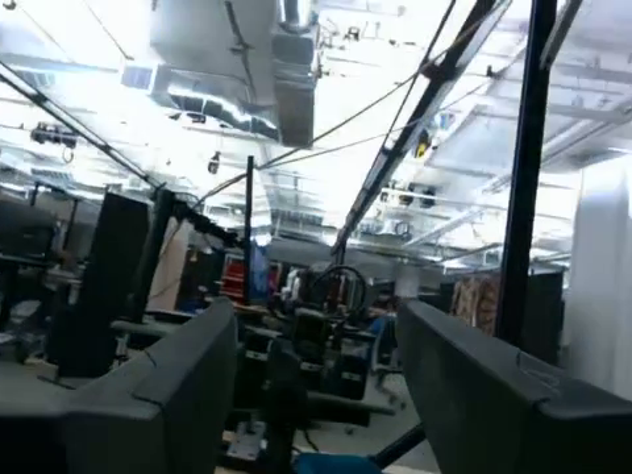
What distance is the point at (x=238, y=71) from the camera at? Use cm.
Looks like 374.0 centimeters.

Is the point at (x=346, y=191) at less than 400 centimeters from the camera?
no

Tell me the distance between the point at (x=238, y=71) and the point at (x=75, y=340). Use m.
Estimated: 2.691 meters.

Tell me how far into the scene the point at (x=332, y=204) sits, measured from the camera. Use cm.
Somewhere near 525.0 centimeters.

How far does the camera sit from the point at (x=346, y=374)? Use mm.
The camera is 628 millimeters from the point at (x=346, y=374).

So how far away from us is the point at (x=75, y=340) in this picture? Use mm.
About 3358 millimeters.

